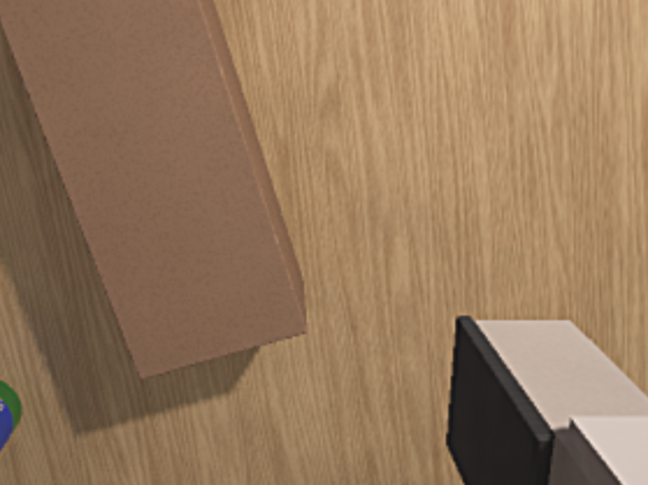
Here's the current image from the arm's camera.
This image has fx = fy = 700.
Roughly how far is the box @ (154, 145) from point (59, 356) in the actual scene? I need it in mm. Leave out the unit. 176
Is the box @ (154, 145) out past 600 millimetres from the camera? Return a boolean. False
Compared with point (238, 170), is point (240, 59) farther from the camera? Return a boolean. True
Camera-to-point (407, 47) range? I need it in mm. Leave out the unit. 372
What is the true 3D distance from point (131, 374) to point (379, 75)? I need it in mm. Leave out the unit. 229
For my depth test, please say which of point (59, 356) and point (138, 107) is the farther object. point (59, 356)
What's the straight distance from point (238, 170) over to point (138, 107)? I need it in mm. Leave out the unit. 52
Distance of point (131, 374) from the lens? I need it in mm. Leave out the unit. 420
